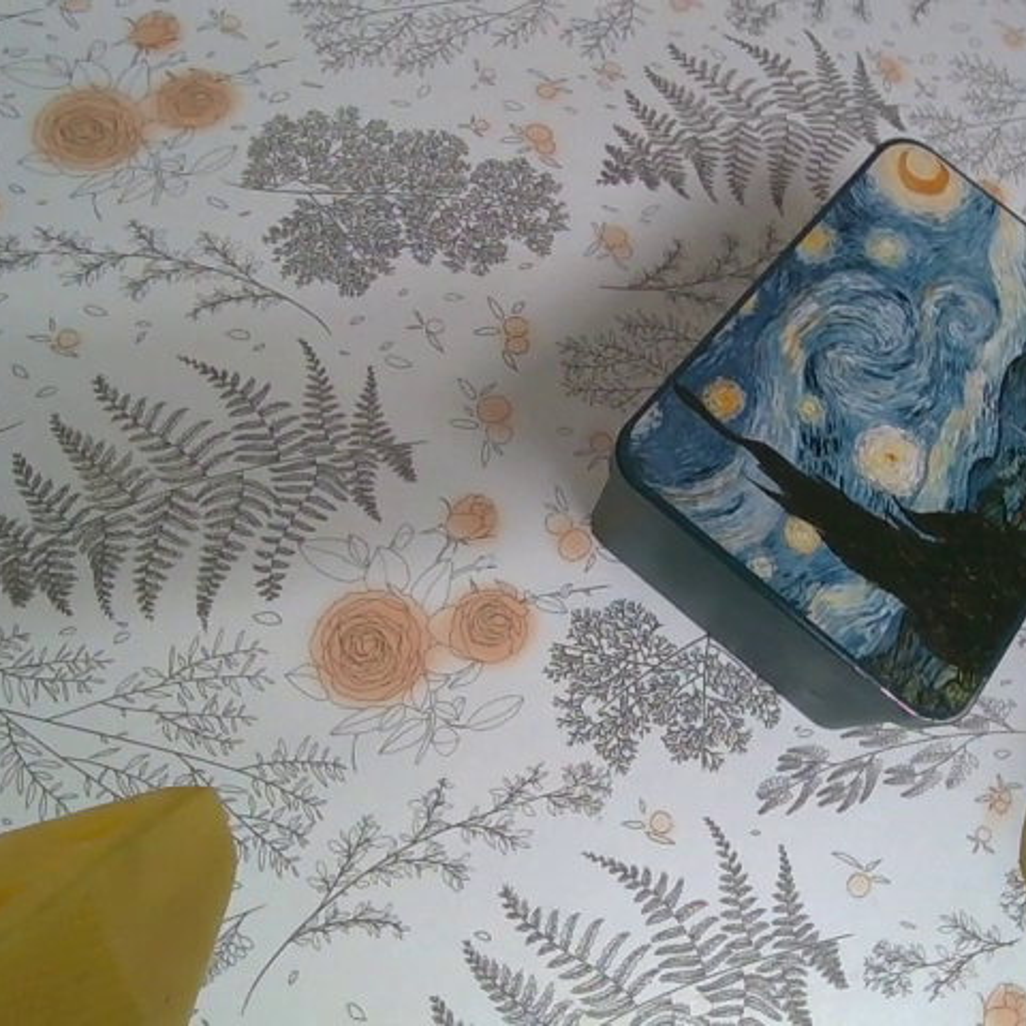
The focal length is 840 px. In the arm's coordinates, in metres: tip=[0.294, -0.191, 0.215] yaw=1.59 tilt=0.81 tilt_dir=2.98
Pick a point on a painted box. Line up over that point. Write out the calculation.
Painted box: at (856, 486)
Where the gripper would land: (516, 815)
Gap right in the picture: about 0.094 m
Gap up in the picture: about 0.092 m
Picture right, in the arm's axes = (cos(yaw), sin(yaw)) = (cos(1.59), sin(1.59)) = (-0.019, 1.000)
Picture up, in the arm's axes = (-sin(yaw), cos(yaw)) = (-1.000, -0.019)
Move = gap right * picture right + gap up * picture up = 0.094 * (-0.019, 1.000) + 0.092 * (-1.000, -0.019) = (-0.094, 0.092) m
New position = tip + move = (0.294, -0.191) + (-0.094, 0.092) = (0.200, -0.099) m
Length of the move = sqrt((-0.094)^2 + 0.092^2) = 0.132 m
Lined up to begin with (within 0.02 m)? 0.132 >= 0.02, so no
